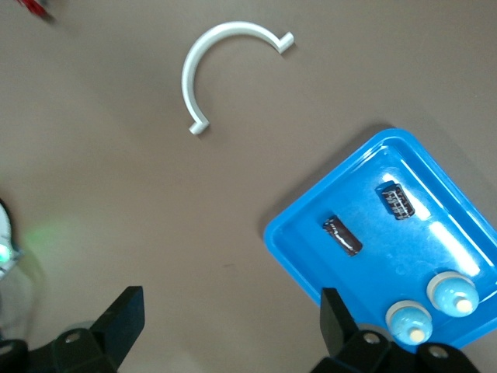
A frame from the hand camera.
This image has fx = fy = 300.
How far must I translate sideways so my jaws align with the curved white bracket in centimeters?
1.9cm to the left.
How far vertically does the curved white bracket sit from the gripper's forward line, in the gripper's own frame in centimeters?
26.5cm up.
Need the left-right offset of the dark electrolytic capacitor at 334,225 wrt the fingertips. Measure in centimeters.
13.4cm to the right.
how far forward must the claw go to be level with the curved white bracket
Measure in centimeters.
Approximately 28.2cm.
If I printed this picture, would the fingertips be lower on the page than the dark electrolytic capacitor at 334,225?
Yes.
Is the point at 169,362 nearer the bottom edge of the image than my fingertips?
Yes.
